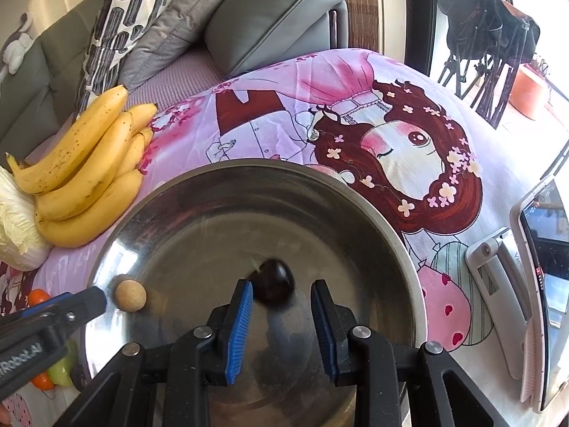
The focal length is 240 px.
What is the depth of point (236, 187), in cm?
18.4
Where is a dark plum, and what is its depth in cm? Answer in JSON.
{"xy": [275, 286], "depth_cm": 14.0}
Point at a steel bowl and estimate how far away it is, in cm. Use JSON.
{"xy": [259, 165], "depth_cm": 17.2}
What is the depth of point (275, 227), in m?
0.18
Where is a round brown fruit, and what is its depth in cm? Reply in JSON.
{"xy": [130, 295], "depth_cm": 15.5}
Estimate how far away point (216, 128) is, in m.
0.27
